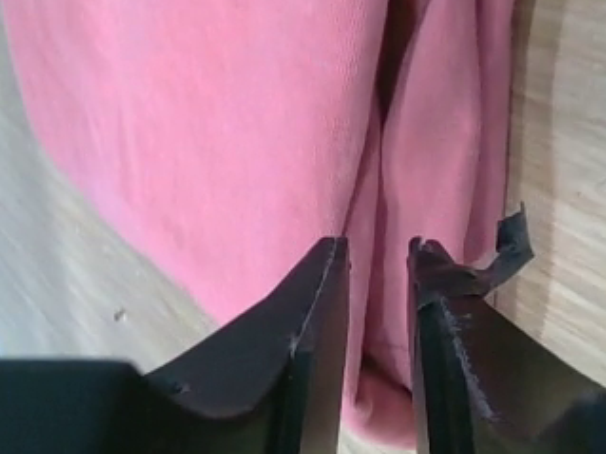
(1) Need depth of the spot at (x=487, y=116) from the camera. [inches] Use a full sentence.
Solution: The range from the camera to the spot at (x=487, y=116) is 6.7 in.
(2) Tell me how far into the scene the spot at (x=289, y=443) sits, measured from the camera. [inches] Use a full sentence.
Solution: The z-distance from the camera to the spot at (x=289, y=443) is 2.9 in.
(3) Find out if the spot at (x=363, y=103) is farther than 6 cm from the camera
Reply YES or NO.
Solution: YES
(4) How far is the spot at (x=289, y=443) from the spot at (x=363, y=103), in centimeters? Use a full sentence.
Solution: The actual distance between the spot at (x=289, y=443) and the spot at (x=363, y=103) is close to 9.8 cm.
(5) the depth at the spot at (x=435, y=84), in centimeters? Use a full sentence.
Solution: The range from the camera to the spot at (x=435, y=84) is 15.6 cm.
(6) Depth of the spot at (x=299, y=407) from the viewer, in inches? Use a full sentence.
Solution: The camera is separated from the spot at (x=299, y=407) by 3.1 in.
